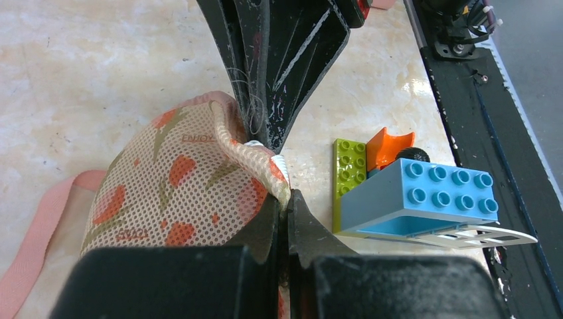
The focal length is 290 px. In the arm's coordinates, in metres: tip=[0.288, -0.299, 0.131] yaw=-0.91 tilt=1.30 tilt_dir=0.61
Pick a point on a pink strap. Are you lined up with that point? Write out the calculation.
Pink strap: pixel (18, 280)
Going straight down, the gripper lands at: (286, 196)
Offset right in the image ≈ -0.177 m
Offset up in the image ≈ -0.039 m
Image right, in the arm's axes = (cos(yaw), sin(yaw)) = (cos(-0.91), sin(-0.91)) = (0.614, -0.790)
Image up, in the arm's axes = (-sin(yaw), cos(yaw)) = (0.790, 0.614)
Move = offset right × image right + offset up × image up = -0.177 × (0.614, -0.790) + (-0.039) × (0.790, 0.614) = (-0.139, 0.116) m
New position = tip + move = (0.288, -0.299) + (-0.139, 0.116) = (0.149, -0.183) m
Distance to move = √((-0.139)² + 0.116²) = 0.181 m
Lined up (within 0.02 m)? 0.181 ≥ 0.02, so no
